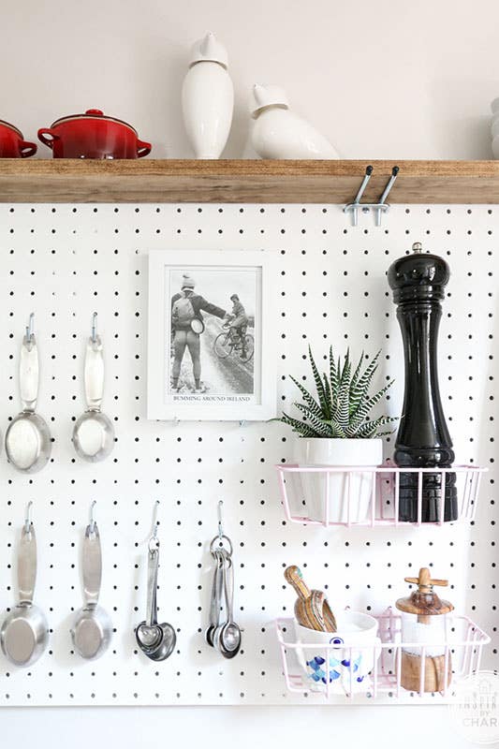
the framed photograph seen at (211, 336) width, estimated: 15.6 cm
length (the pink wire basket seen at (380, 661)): 23.5 cm
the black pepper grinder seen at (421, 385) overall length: 33.0 cm
